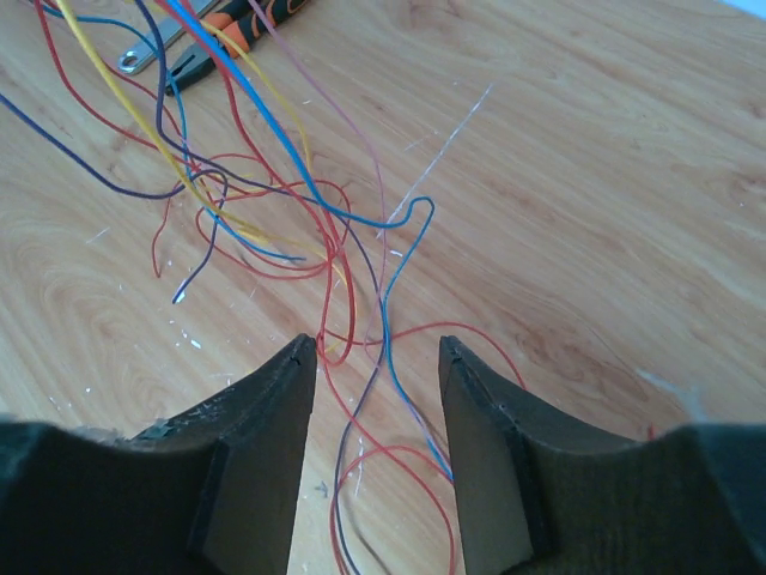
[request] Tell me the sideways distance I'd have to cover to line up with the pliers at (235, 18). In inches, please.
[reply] Left: 5.0 in
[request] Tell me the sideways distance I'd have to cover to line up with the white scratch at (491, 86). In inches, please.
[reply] Right: 3.9 in
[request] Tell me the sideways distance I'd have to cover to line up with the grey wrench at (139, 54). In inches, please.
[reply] Left: 8.6 in
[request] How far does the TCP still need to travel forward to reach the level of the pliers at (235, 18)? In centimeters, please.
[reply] 38.3 cm
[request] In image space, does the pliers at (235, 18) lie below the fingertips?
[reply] No
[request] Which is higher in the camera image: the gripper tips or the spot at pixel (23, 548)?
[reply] The gripper tips
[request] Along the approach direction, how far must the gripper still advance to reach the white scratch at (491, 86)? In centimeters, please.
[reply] 28.9 cm
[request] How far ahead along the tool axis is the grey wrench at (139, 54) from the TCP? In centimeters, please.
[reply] 36.3 cm
